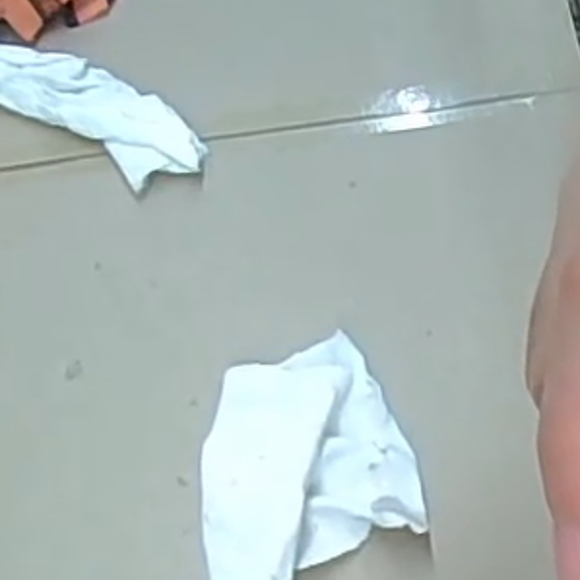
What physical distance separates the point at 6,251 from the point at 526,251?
0.563ft

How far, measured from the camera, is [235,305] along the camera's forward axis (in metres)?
0.361

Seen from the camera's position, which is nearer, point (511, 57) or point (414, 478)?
point (414, 478)

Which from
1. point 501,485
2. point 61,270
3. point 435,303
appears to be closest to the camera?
point 501,485

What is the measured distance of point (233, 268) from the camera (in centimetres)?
36.8

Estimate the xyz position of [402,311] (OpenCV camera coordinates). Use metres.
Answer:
(0.035, 0.007, 0.346)

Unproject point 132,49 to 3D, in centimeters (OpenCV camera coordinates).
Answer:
(-5.7, -8.8, 41.3)

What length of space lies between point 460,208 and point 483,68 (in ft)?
0.210

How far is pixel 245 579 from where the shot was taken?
294 millimetres

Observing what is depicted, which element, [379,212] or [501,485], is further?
[379,212]

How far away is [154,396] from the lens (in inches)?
13.83

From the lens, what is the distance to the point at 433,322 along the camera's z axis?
34.1 centimetres

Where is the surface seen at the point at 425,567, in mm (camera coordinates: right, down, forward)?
(37, 74, 307)

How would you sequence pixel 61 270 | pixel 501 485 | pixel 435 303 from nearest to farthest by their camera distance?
pixel 501 485 < pixel 435 303 < pixel 61 270

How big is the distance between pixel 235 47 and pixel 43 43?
7.3 centimetres

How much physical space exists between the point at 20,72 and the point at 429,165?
0.499 ft

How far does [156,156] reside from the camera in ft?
1.257

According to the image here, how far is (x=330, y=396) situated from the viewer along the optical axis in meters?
0.323

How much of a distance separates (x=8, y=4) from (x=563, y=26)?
8.01 inches

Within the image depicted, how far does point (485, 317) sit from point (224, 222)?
9.5 centimetres

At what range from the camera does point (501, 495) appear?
1.018 ft

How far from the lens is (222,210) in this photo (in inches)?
14.91
